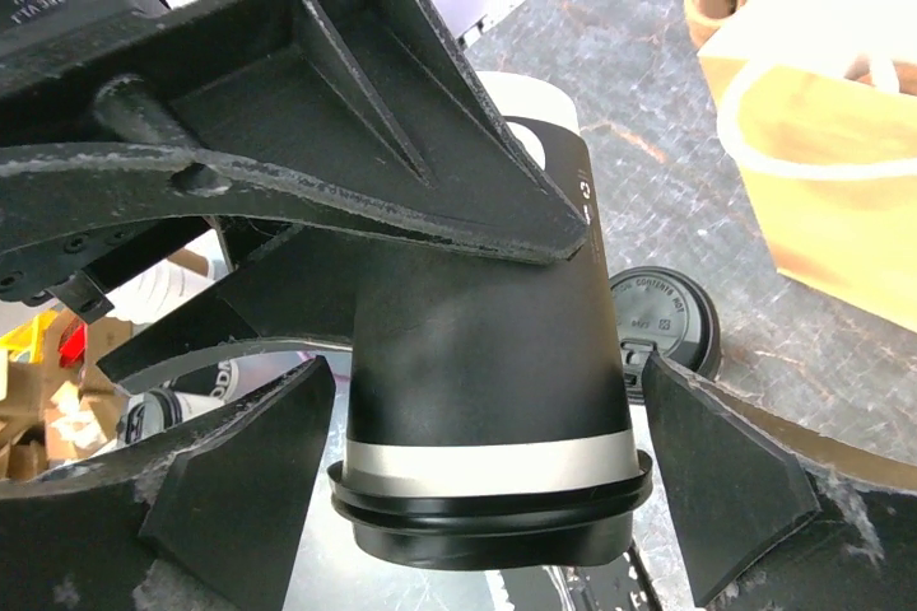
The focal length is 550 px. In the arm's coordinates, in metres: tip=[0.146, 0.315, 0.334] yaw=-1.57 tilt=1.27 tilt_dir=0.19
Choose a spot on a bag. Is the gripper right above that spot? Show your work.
Bag: pixel (909, 181)
Where the gripper would land: (709, 450)
Gap right in the picture ≈ 0.120 m
Gap up in the picture ≈ 0.079 m
Picture right, in the arm's axes = (cos(yaw), sin(yaw)) = (cos(-1.57), sin(-1.57)) = (0.001, -1.000)
Picture up, in the arm's axes = (-sin(yaw), cos(yaw)) = (1.000, 0.001)
Move = gap right × picture right + gap up × picture up = 0.120 × (0.001, -1.000) + 0.079 × (1.000, 0.001) = (0.079, -0.120) m
New position = tip + move = (0.146, 0.315) + (0.079, -0.120) = (0.225, 0.195) m
Length of the move = √(0.079² + (-0.120)²) = 0.144 m
Lined up (within 0.02 m)? 0.144 ≥ 0.02, so no
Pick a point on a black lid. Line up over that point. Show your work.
Black lid: pixel (665, 312)
Where the gripper would land: (709, 450)
Gap right in the picture ≈ 0.004 m
Gap up in the picture ≈ 0.075 m
Picture right, in the arm's axes = (cos(yaw), sin(yaw)) = (cos(-1.57), sin(-1.57)) = (0.001, -1.000)
Picture up, in the arm's axes = (-sin(yaw), cos(yaw)) = (1.000, 0.001)
Move = gap right × picture right + gap up × picture up = 0.004 × (0.001, -1.000) + 0.075 × (1.000, 0.001) = (0.075, -0.004) m
New position = tip + move = (0.146, 0.315) + (0.075, -0.004) = (0.221, 0.311) m
Length of the move = √(0.075² + (-0.004)²) = 0.075 m
Lined up already (within 0.02 m)? 0.075 ≥ 0.02, so no
